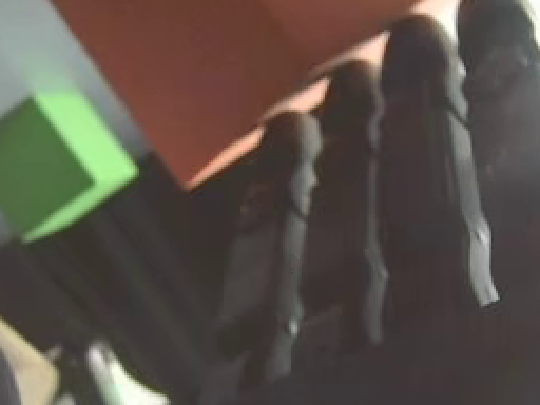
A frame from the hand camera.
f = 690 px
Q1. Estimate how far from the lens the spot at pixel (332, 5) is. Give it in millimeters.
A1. 166

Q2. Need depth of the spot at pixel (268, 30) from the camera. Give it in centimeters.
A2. 16.4

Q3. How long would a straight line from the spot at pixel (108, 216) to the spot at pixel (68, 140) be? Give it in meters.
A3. 0.514

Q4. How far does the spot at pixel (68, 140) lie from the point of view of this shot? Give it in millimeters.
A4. 414

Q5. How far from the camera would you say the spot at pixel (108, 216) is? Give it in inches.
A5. 36.1

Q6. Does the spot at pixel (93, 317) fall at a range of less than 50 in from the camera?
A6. yes

